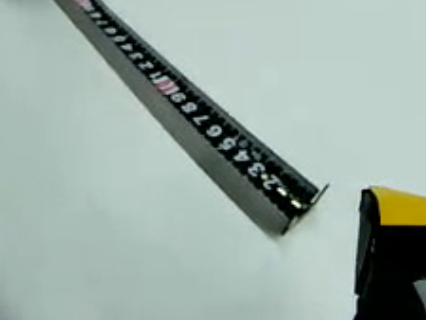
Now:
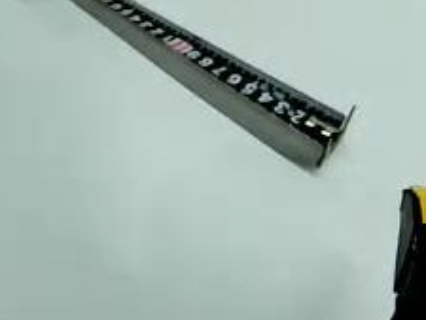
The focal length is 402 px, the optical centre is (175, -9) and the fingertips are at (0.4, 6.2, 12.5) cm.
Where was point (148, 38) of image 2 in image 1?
[136, 72]
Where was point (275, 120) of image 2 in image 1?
[247, 183]
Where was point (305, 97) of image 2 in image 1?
[282, 162]
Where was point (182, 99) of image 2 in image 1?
[160, 142]
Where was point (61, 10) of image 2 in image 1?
[57, 23]
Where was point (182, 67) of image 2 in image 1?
[165, 108]
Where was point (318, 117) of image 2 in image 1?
[290, 187]
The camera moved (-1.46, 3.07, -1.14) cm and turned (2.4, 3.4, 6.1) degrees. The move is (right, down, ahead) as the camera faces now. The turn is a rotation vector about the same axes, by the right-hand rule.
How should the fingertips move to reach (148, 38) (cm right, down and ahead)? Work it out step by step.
In image 1: (136, 72)
Lens distortion: small
Without the rotation = (136, 72) rotated by (-2.4, -3.4, -6.1) degrees = (121, 95)
Disparity in y = 95 - 38 = 57 px
Pixels from centre = 95 - (-9) = 104 px
Depth = (focal length * move down - pixels from centre * move ahead) / disparity = (402 * 3.07 - 104 * (-1.14)) / 57 = (1234.14 - (-118.56)) / 57 = 1352.7 / 57 = 23.7 cm
Right of the camera = (x - centre x) * depth / focal length = (148 - 175) * 23.7 / 402 = -1.6 cm
Down from the camera = (y - centre y) * depth / focal length = (38 - (-9)) * 23.7 / 402 = 2.8 cm
From the fingertips = (right, down, depth) - fingertips = (-1.6, 2.8, 23.7) - (0.4, 6.2, 12.5) = (-2.0, -3.4, 11.2) cm
Is that point where the fingertips would close? no
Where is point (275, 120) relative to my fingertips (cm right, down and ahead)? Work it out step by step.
In image 1: (247, 183)
Lens distortion: too large to triangulate
Depth by eye: about 17.7 cm
Right of the camera: about 4.7 cm
Down from the camera: about 6.0 cm
From the fingertips = (right, down, depth) - fingertips = (4.7, 6.0, 17.7) - (0.4, 6.2, 12.5) = (4.3, -0.2, 5.2) cm
Is that point where the fingertips would close? no
